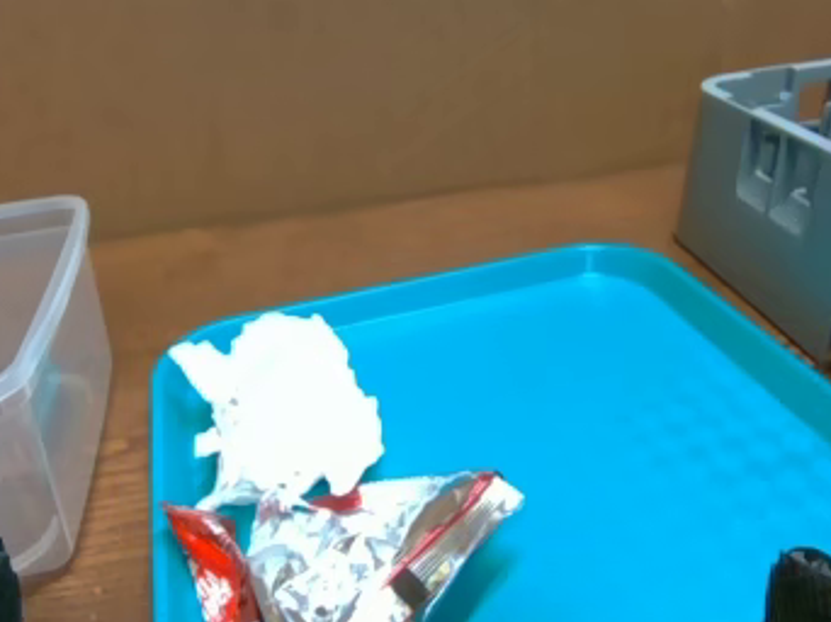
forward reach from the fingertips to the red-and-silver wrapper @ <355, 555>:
139 mm.
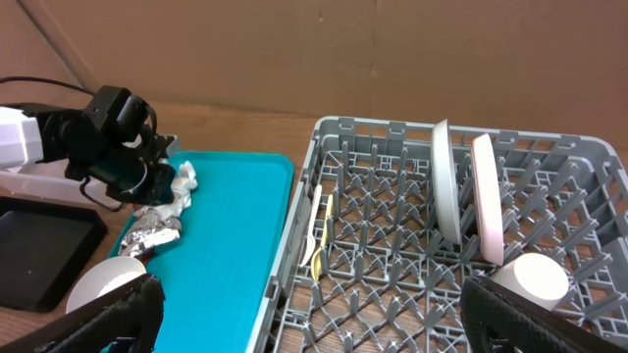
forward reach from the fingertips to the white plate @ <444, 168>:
289 mm.
